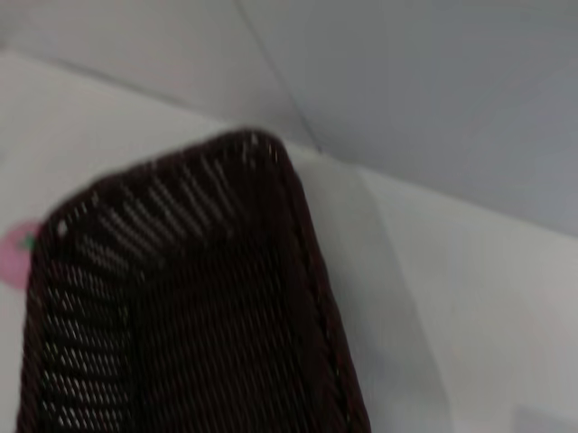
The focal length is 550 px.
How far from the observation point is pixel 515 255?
39.7 centimetres

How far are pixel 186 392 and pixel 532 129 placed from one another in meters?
0.306

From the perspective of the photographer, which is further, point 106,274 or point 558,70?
point 106,274

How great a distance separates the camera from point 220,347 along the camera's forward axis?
0.433m

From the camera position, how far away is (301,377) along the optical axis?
39.9 centimetres

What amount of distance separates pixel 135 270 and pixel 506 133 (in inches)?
12.99

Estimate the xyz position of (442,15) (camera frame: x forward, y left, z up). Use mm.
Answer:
(265, -71, 97)

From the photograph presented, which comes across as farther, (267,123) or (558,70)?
(267,123)

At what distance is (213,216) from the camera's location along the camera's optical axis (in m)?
0.473

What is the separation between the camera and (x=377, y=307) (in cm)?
41.9

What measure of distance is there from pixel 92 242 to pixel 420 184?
273 millimetres

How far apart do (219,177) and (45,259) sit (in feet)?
0.471

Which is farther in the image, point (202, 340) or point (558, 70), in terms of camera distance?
point (202, 340)

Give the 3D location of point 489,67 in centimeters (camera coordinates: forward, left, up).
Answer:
(28.1, -9.9, 7.7)

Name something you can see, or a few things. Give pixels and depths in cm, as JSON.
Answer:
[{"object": "basket", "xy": [181, 308], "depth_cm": 46.4}, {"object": "peach", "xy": [16, 253], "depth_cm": 51.8}]

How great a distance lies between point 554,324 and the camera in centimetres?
36.4

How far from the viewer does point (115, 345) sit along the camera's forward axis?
45.1cm

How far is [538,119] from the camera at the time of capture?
0.975 feet
